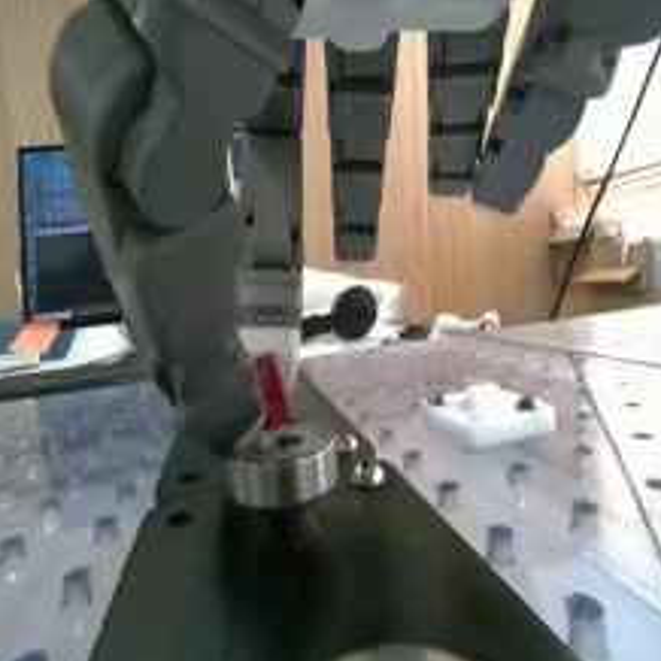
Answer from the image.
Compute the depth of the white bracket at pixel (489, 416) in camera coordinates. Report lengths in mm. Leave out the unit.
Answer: 153
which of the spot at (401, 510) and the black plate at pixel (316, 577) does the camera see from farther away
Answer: spot at (401, 510)
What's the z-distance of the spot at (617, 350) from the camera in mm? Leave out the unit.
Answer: 273
